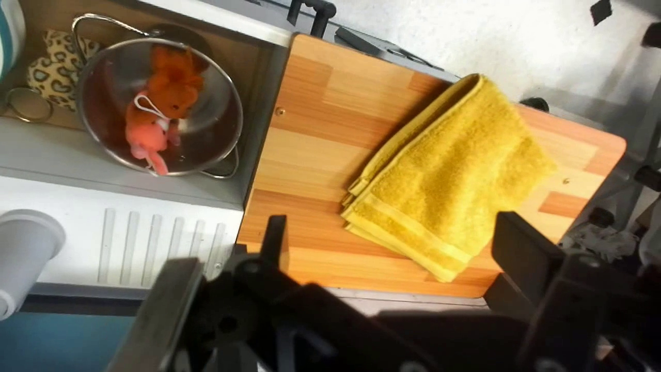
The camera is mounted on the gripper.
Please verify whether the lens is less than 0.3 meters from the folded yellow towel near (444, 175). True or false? false
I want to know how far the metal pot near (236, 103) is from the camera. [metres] 0.331 meters
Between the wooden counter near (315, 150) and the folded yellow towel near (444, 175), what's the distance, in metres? 0.126 meters
